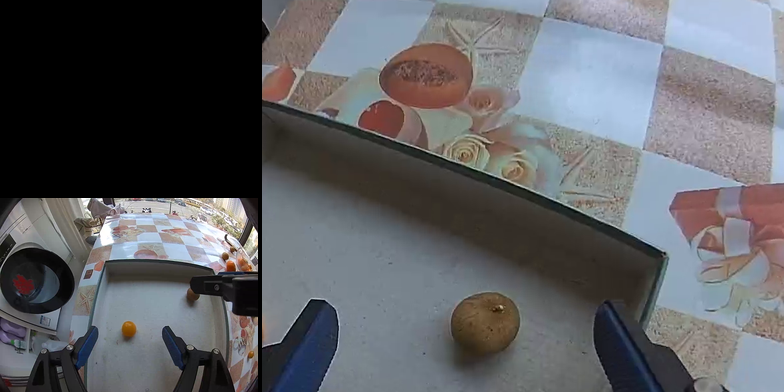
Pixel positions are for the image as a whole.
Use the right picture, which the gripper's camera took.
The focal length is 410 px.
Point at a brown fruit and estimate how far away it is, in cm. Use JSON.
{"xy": [485, 321], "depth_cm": 14.0}
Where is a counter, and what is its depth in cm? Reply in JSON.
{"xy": [607, 65], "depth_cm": 18.8}
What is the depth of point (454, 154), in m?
0.191
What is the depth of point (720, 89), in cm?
16.9
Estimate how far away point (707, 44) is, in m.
0.178
